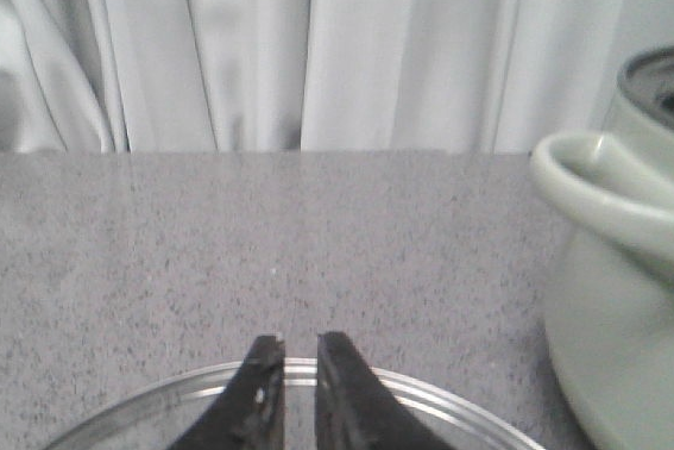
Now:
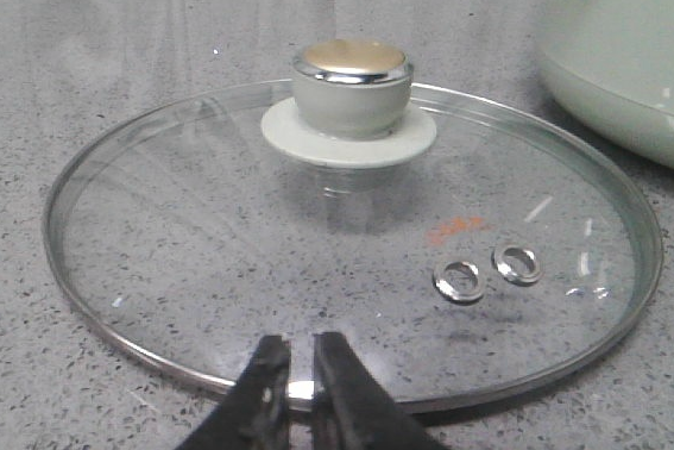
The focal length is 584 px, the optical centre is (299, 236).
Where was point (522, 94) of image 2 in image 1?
[530, 370]
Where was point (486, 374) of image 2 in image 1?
out of view
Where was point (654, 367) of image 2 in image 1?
out of view
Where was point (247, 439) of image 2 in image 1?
on the gripper
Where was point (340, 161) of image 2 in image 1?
out of view
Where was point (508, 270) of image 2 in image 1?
out of view
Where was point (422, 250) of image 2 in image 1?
out of view
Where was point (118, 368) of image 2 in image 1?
out of view
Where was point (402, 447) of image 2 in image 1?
on the gripper
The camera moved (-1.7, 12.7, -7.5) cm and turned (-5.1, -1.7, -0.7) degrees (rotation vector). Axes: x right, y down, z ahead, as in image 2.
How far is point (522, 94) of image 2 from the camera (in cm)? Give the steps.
Same point in image 1: (530, 370)
Lens distortion: small
Corrected for the turn = (530, 370) rotated by (5.1, 1.7, 0.7) degrees = (545, 320)
Parallax in y = 320 - 94 = 226 px
Pixels from centre = 320 - 236 = 84 px
Depth = (focal length * move down - pixels from centre * move ahead) / parallax = (584 * 12.7 - 84 * (-7.5)) / 226 = (7416.8 - (-630)) / 226 = 8046.8 / 226 = 35.6 cm
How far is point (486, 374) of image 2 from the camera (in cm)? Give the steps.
Same point in image 1: out of view, so can't triangulate
Depth by eye ≈ 17.4 cm
